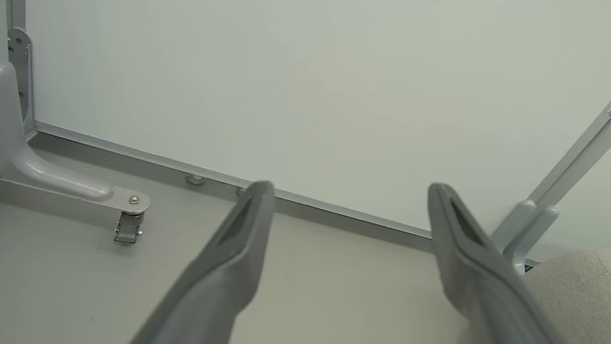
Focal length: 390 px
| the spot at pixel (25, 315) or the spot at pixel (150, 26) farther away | The spot at pixel (150, 26). |
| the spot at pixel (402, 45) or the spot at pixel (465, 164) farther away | The spot at pixel (465, 164). |
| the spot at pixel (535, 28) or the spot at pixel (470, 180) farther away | The spot at pixel (470, 180). |
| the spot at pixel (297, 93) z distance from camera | 27.4 inches. |
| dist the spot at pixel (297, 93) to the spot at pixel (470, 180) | 15.6 inches. |
